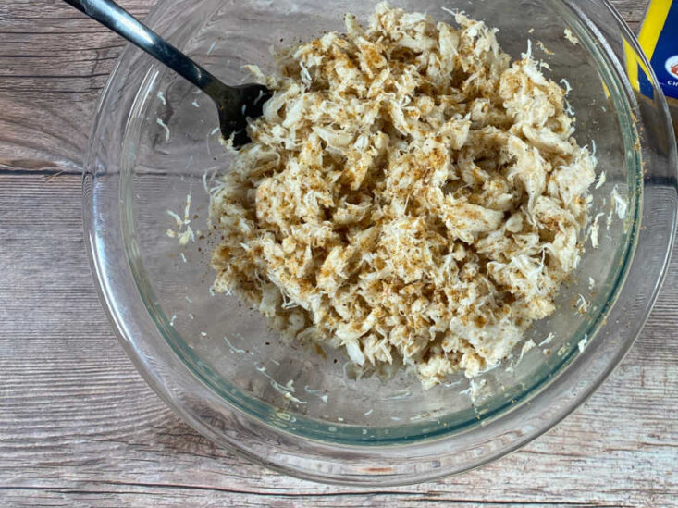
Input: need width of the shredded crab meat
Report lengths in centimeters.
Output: Approximately 13.7 centimeters.
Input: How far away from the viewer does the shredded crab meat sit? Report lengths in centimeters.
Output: It's 33.1 centimeters away.
